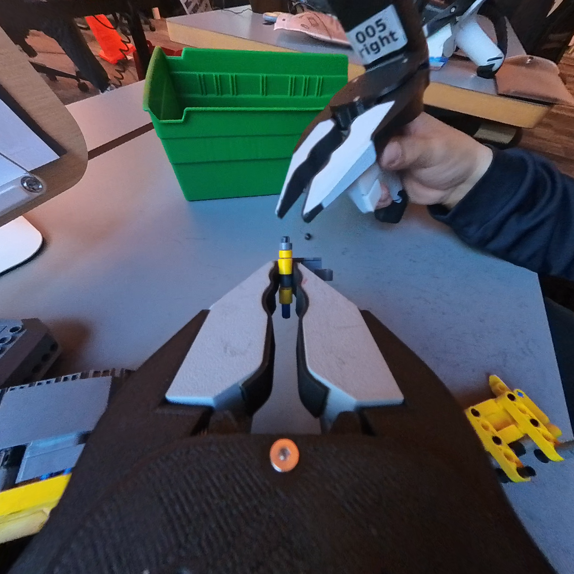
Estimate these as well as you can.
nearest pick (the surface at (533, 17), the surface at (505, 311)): The surface at (505, 311)
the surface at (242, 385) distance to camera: 67 millimetres
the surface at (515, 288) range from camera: 259 millimetres
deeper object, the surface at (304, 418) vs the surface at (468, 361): The surface at (468, 361)
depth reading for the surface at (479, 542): 40 millimetres
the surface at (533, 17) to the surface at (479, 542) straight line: 1936 millimetres
